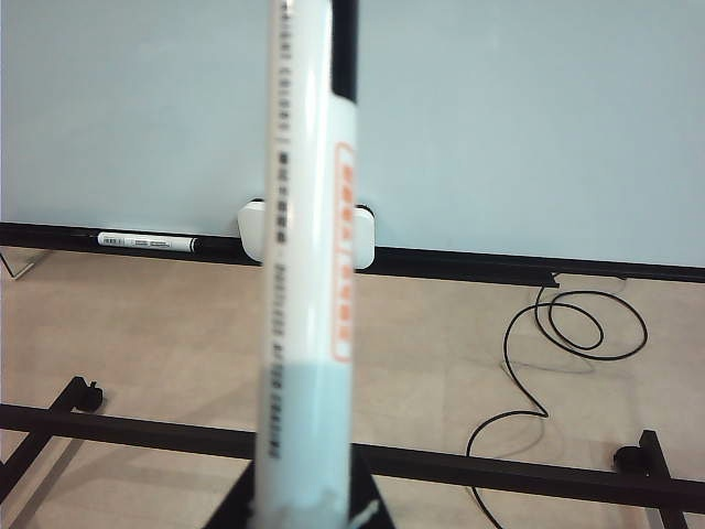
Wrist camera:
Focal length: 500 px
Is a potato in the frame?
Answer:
no
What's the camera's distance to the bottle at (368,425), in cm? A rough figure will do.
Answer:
no bottle in this image
